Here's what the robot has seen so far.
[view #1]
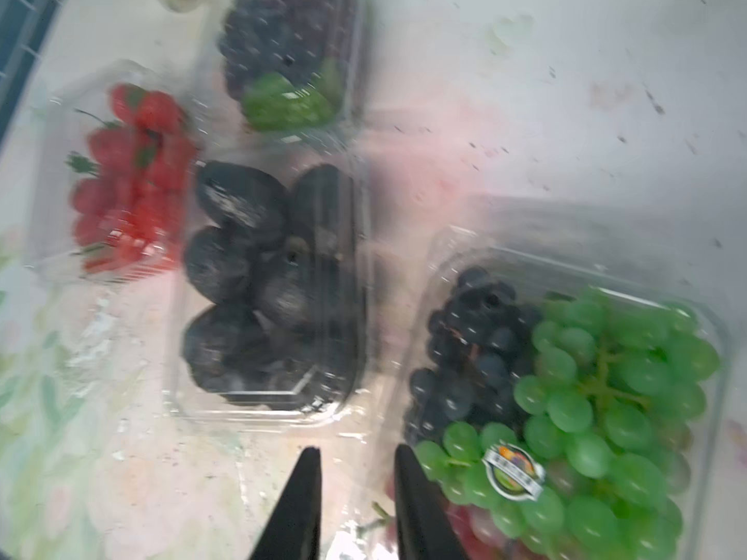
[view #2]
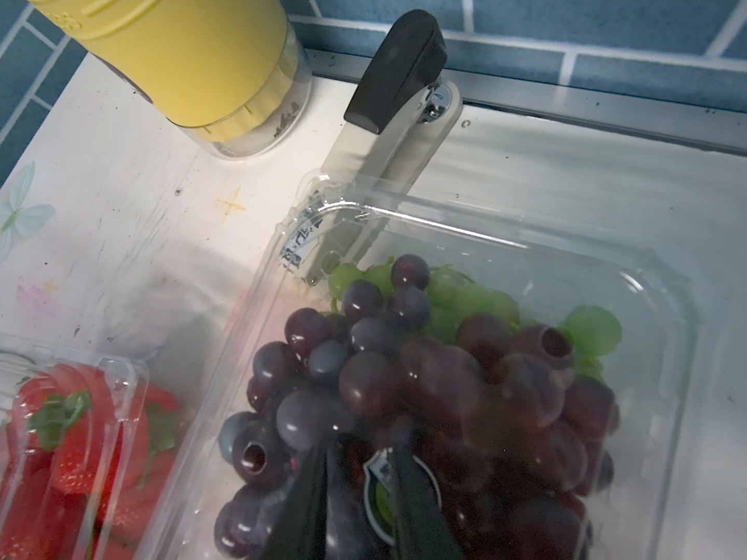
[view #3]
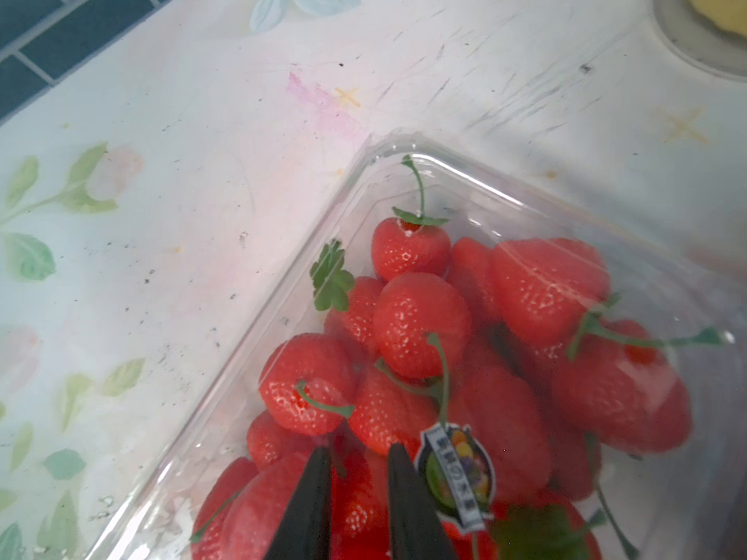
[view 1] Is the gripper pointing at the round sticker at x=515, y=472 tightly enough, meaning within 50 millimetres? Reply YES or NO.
NO.
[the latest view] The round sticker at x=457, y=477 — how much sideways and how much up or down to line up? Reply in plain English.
Move 28 millimetres right and 1 millimetre down to align with the round sticker at x=457, y=477.
